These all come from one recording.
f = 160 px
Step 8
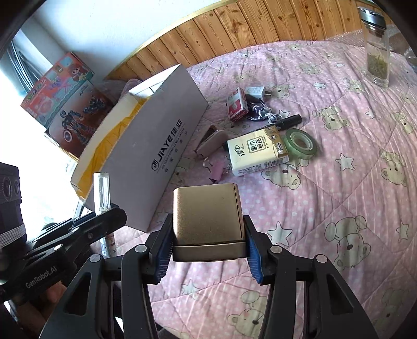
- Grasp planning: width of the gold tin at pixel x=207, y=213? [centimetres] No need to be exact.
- 5 cm
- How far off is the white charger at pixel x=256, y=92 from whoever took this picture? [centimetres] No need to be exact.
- 26 cm
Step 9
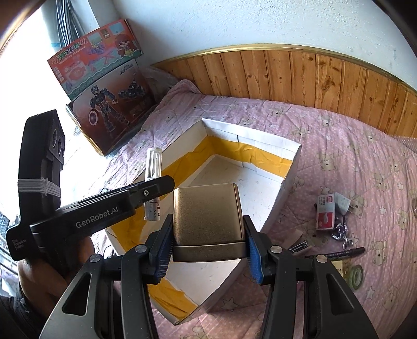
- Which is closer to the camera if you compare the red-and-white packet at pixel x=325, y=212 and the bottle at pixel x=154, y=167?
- the bottle
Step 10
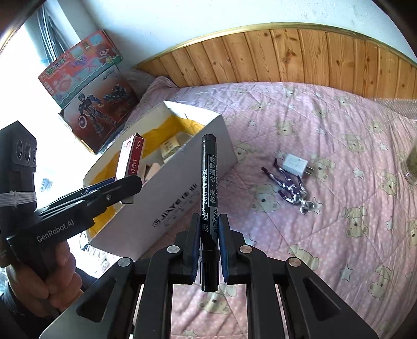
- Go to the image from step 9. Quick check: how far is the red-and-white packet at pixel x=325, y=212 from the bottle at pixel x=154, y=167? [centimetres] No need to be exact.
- 29 cm
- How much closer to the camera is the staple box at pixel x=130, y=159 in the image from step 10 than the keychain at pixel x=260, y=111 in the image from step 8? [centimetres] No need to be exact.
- 10 cm
